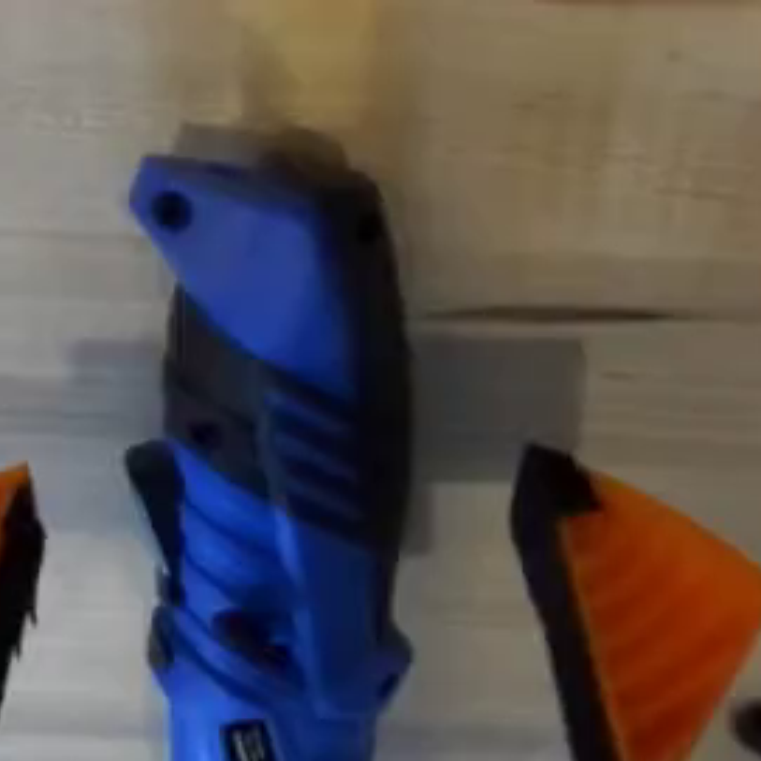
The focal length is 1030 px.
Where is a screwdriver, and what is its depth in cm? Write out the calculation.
Position in the image: (270, 534)
Opposite edges: (161, 557), (397, 557)
Span in the image = 397 - 161 = 236 px
Actual span ≈ 4.6 cm
Distance from the camera = focal length * actual span / span in the image = 1030 * 4.6 / 236 = 20.1 cm
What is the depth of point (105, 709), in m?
0.260
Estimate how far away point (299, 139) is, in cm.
19.4
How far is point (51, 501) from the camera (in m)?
0.232
